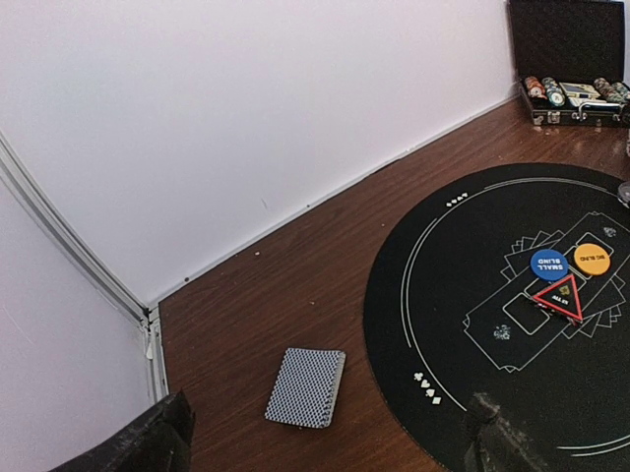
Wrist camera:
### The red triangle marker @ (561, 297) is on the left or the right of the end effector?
Right for the red triangle marker @ (561, 297).

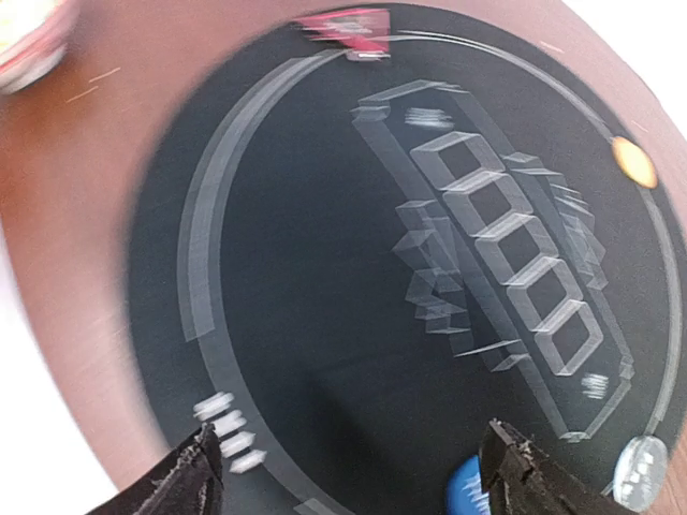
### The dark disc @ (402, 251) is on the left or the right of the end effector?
Right for the dark disc @ (402, 251).

